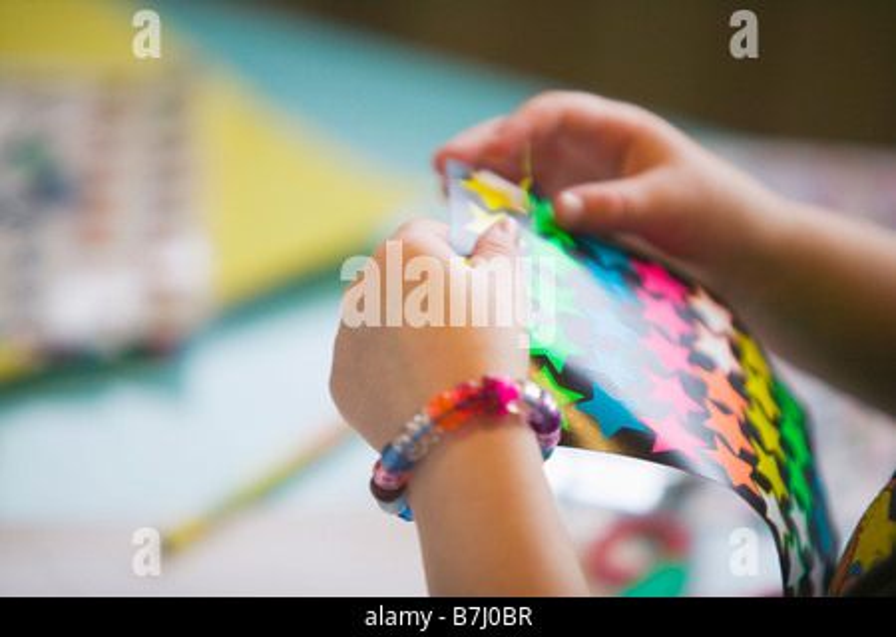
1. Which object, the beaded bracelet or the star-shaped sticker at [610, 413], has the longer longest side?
the beaded bracelet
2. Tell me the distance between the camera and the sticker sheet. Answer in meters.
0.364 m
